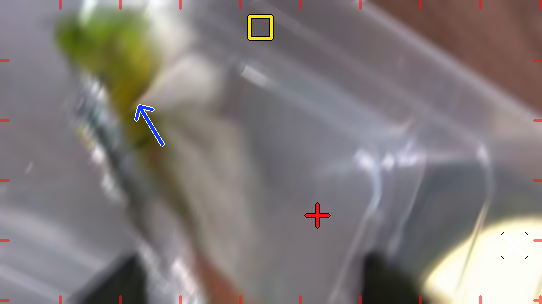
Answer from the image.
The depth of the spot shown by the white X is 29.0 cm.
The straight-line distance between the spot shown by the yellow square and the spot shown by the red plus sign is 10.1 cm.
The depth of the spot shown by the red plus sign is 25.6 cm.
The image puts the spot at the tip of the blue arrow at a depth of 22.1 cm.
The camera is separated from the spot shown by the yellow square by 24.1 cm.
